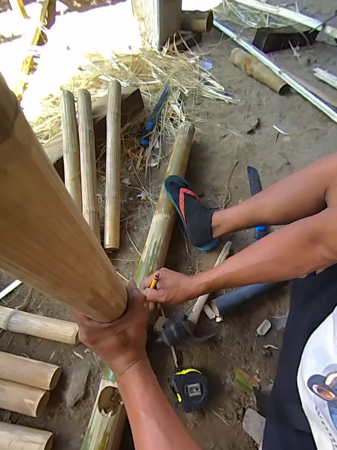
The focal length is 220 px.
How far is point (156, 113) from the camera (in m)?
1.011
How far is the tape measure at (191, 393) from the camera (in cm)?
51.8
